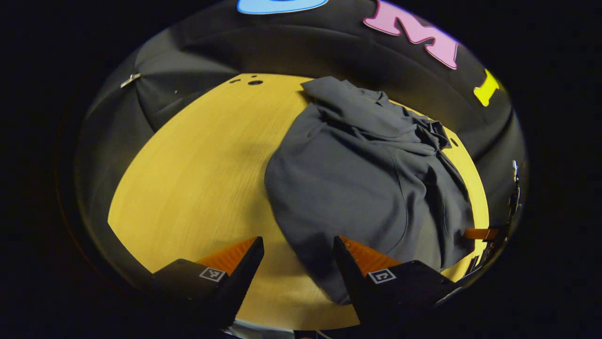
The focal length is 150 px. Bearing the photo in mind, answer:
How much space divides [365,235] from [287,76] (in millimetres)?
598

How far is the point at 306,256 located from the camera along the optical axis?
0.472 feet

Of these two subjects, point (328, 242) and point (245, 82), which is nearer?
point (328, 242)

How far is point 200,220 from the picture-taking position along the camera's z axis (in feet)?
0.514

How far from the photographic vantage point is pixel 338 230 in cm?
16.2

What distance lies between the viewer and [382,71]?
1.108ft

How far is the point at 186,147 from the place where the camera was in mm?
226

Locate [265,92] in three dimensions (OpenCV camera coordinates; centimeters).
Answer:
(-9.9, -25.7, 35.9)

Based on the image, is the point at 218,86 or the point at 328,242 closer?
the point at 328,242

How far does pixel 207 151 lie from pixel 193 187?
77 millimetres

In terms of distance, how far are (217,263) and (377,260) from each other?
11.7 centimetres

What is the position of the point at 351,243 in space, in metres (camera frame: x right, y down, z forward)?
(0.048, 0.075, 0.122)

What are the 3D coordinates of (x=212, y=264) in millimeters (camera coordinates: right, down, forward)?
(-62, 73, 73)

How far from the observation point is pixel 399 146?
0.803ft

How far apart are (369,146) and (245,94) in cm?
35.7

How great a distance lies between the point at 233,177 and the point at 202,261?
0.465 feet

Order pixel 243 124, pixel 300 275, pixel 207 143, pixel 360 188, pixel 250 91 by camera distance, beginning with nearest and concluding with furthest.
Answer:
pixel 300 275 → pixel 360 188 → pixel 207 143 → pixel 243 124 → pixel 250 91

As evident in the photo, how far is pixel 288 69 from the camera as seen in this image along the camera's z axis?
1.442ft

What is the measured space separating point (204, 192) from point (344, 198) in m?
0.193

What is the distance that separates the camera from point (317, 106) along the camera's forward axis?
0.294 meters

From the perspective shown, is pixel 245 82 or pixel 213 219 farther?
pixel 245 82

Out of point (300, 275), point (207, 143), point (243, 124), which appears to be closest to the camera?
point (300, 275)

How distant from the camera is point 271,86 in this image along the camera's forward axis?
387 millimetres
